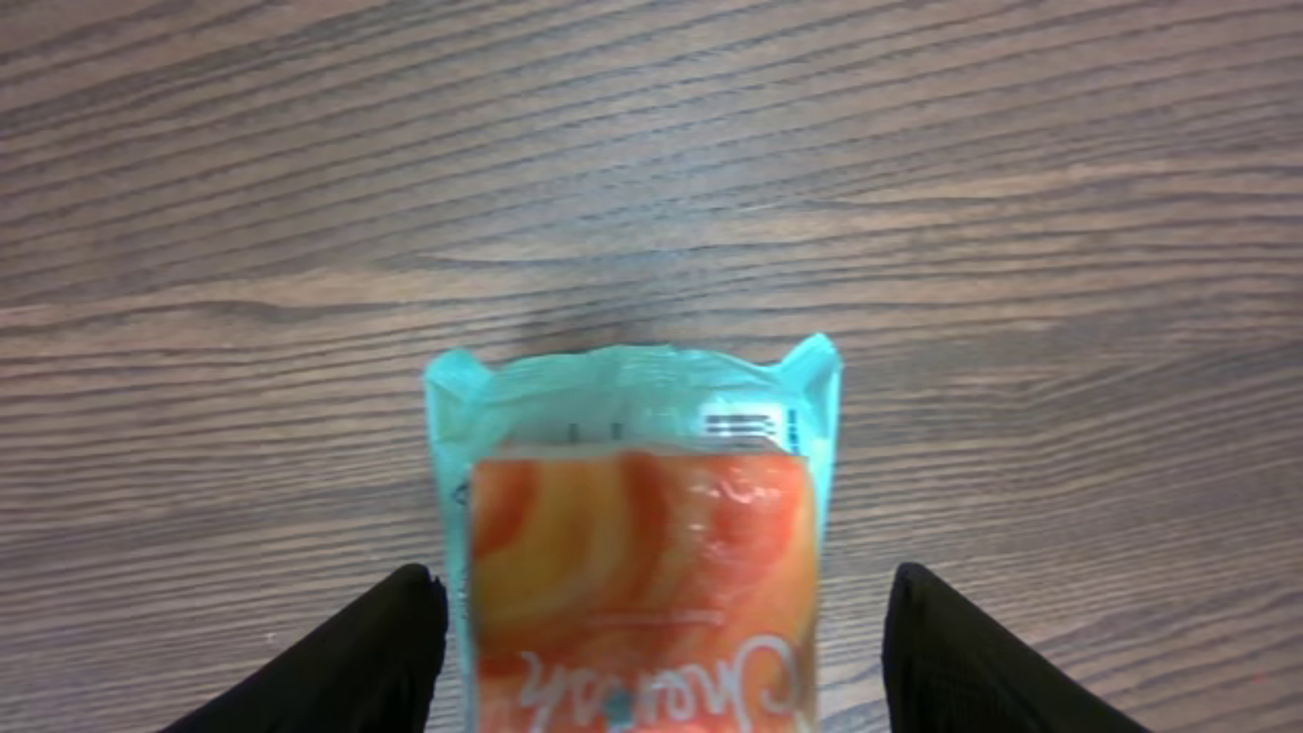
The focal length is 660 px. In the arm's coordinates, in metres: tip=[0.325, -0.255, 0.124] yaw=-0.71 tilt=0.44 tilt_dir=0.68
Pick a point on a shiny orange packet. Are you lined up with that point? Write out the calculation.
Shiny orange packet: at (644, 550)
Where the gripper would land: (647, 602)
Gap right in the picture ≈ 0.000 m
Gap up in the picture ≈ 0.008 m
Picture right, in the arm's axes = (cos(yaw), sin(yaw)) = (cos(-0.71), sin(-0.71)) = (0.758, -0.652)
Picture up, in the arm's axes = (-sin(yaw), cos(yaw)) = (0.652, 0.758)
Move = gap right × picture right + gap up × picture up = 0.000 × (0.758, -0.652) + 0.008 × (0.652, 0.758) = (0.005, 0.006) m
Target = tip + move = (0.325, -0.255) + (0.005, 0.006) = (0.330, -0.249) m
Distance to move = √(0.005² + 0.006²) = 0.008 m
Lined up (within 0.02 m)? 0.008 < 0.02, so yes
